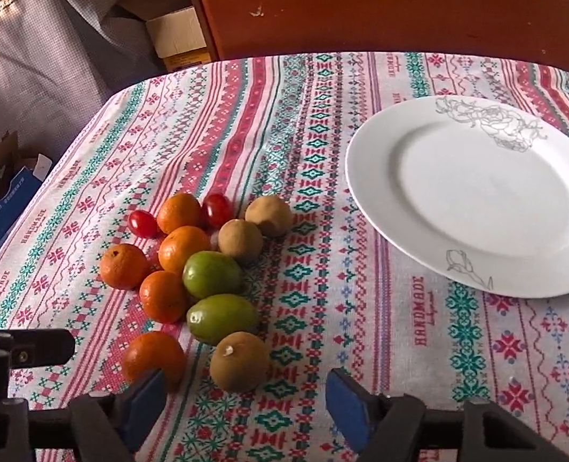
What's the depth to the point at column 304, row 244? -> Roughly 0.249 meters.
Is it the point at column 180, row 407 or the white plate near column 485, row 196 that's closer to the camera? -> The point at column 180, row 407 is the nearer one.
How far is the patterned tablecloth near column 384, row 350 from me, looking through this camera? -> I'd estimate 0.189 meters.
The patterned tablecloth near column 384, row 350 to the white plate near column 485, row 196, how far? -> It comes to 0.135 meters.
Please give distance of the point at column 357, row 202 from the point at column 66, row 263. -> 0.217 meters or so.
Does the gap between the lens and the point at column 357, row 202 exceed 0.51 meters? (Y/N) -> N.
Compute the norm of the vector from the point at column 317, row 148 to the point at column 261, row 135. -> Looks like 0.054 meters.
Give the range difference of the point at column 261, row 135 relative to the point at column 66, row 263. -> That's about 0.062 meters.
